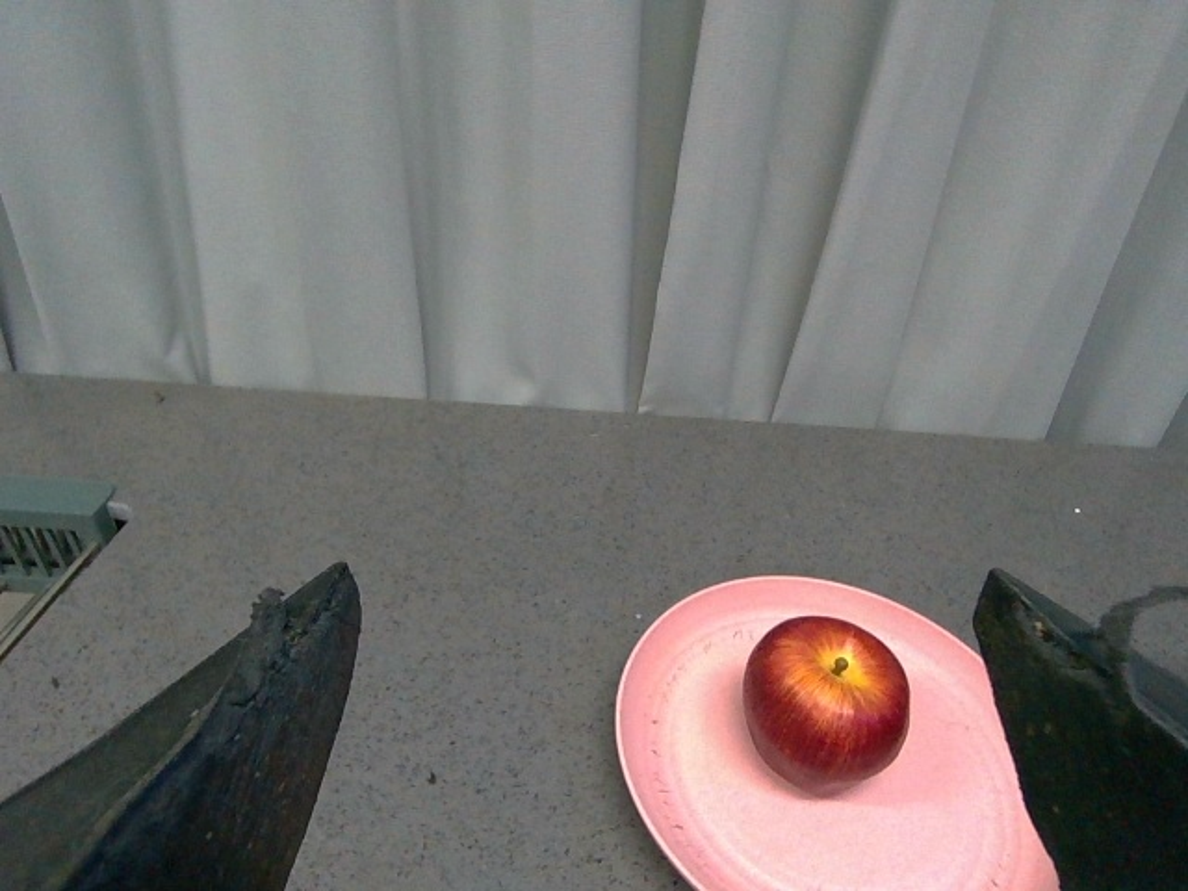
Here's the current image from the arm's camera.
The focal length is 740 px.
Operator: Can you confirm whether the apple is wider than 1 inch?
Robot: Yep.
Operator: what move in the camera's directions, left/right, up/down and forward/back, gets the plate seen at <934, 825> to where the apple seen at <826, 695> is? I need it in inches. Count right and up and forward as positive.
Robot: [-2.3, 2.8, -0.7]
